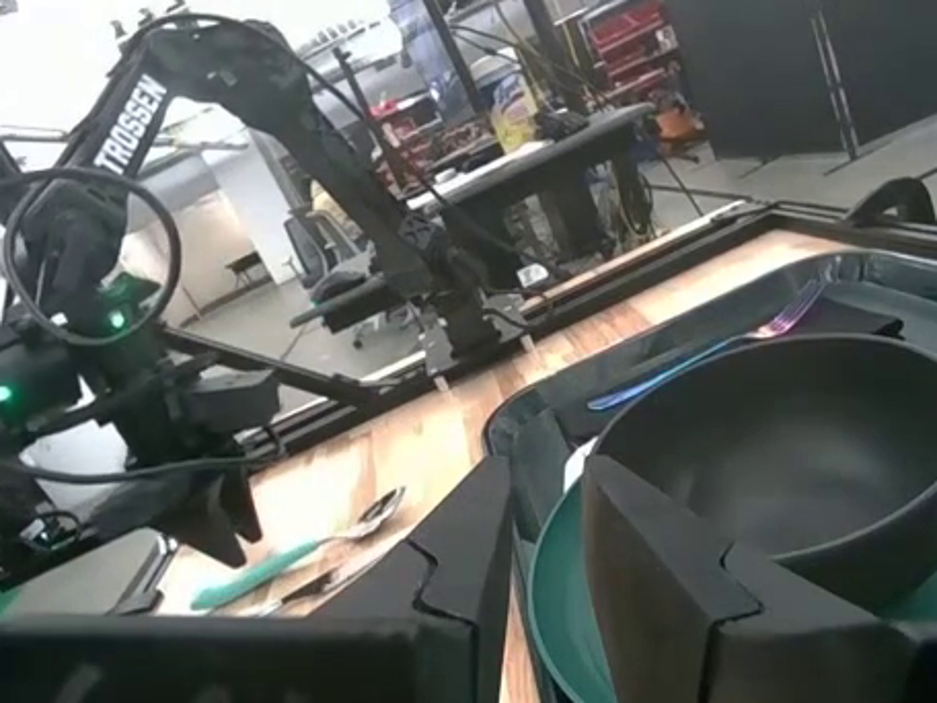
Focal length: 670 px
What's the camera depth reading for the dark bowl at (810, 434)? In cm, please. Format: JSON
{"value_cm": 32.2}

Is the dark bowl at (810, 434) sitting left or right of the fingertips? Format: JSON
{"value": "right"}

